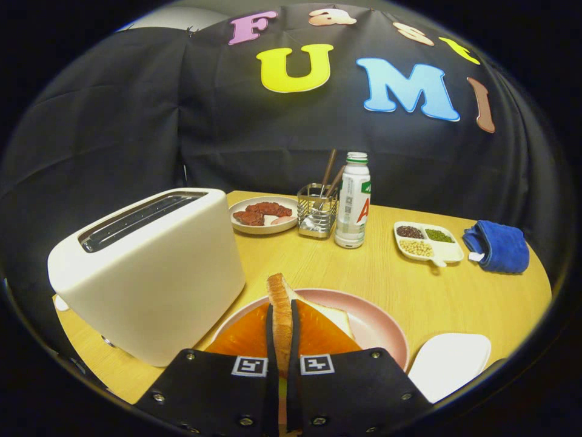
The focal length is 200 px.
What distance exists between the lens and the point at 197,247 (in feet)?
0.602

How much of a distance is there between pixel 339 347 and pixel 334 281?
0.248m

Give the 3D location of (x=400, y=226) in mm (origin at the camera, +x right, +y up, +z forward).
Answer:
(277, -19, 450)

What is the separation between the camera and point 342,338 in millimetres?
83

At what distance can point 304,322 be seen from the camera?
0.103 meters

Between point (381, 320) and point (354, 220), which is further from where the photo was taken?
point (354, 220)

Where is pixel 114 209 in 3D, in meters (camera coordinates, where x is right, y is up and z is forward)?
(-0.720, 0.055, 0.570)

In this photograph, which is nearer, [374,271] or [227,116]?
[374,271]

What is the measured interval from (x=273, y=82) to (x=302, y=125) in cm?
25.3

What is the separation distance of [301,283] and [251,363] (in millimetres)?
264

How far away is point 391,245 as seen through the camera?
0.401 meters

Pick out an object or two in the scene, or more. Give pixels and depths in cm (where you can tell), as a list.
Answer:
- pink plate (376, 321): 20.2 cm
- white tray (448, 361)

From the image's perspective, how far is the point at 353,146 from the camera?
62.1 cm

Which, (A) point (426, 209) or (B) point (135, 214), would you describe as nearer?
(B) point (135, 214)

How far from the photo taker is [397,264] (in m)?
0.336

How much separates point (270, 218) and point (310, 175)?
0.931 feet

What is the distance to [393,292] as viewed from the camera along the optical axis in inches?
10.63

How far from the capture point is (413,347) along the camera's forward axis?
164 mm
